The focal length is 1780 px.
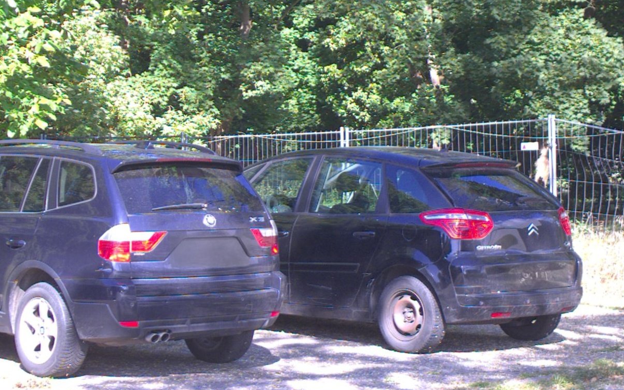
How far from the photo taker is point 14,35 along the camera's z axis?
19650 millimetres

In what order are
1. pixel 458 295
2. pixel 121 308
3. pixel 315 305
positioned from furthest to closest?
pixel 315 305 → pixel 458 295 → pixel 121 308

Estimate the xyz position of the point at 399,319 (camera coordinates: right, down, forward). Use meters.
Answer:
(0.71, 1.01, 14.53)

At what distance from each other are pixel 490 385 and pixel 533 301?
1588mm

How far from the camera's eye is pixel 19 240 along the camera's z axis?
12.6 metres

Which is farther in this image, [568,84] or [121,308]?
[568,84]

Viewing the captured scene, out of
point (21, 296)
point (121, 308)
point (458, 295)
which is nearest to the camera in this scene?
point (121, 308)

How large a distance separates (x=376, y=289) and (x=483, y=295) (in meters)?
1.03

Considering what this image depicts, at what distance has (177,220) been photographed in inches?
485

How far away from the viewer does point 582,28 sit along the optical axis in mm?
38387

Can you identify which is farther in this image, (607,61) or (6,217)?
(607,61)

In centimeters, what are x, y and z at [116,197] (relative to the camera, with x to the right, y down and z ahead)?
(-136, 2, 1231)

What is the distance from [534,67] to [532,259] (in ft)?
75.4

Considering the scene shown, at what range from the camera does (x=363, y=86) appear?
40422 mm

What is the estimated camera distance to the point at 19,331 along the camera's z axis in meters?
13.0

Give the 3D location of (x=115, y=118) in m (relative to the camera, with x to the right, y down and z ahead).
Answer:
(-3.45, -1.35, 31.14)

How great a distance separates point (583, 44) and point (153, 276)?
87.6ft

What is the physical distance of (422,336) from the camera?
14.3 meters

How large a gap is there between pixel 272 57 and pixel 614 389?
2571 cm

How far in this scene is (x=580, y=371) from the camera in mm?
13795

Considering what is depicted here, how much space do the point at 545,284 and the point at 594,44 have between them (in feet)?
78.7

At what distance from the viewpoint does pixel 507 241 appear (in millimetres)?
14218

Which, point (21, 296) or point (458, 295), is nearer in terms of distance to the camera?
point (21, 296)
